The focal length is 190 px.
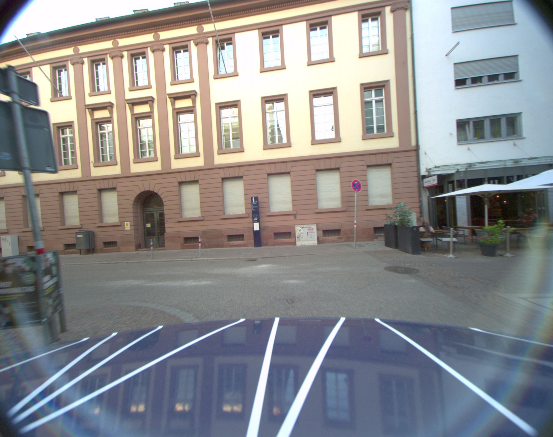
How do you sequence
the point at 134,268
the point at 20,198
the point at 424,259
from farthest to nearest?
the point at 134,268 → the point at 424,259 → the point at 20,198

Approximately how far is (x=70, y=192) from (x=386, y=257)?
18.1 m

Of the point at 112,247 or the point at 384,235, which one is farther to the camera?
the point at 112,247

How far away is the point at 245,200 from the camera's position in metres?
11.1

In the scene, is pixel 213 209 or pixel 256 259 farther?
pixel 213 209

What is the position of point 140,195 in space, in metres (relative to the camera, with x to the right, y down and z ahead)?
(-8.47, -1.53, 12.03)

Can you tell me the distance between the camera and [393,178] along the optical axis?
1023cm

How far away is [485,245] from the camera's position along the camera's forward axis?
20.4 ft

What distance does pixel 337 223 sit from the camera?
1055 cm

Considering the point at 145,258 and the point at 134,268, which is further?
the point at 145,258

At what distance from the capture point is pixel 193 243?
38.2 ft

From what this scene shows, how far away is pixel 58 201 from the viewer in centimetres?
1242

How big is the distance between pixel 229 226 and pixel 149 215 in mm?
5684

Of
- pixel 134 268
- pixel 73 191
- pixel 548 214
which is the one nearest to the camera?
pixel 134 268

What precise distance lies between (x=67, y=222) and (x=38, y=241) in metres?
2.31

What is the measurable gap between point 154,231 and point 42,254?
22.0ft

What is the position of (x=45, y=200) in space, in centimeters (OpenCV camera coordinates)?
(-1490, -127, 1247)

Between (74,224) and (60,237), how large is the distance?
1.19 metres

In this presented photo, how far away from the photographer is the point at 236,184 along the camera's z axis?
11.3 meters

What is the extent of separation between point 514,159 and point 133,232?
21072mm

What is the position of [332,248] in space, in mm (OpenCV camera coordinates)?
(2701, 1384, 9572)

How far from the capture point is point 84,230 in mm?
12223

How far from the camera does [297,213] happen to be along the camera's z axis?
10.8 metres
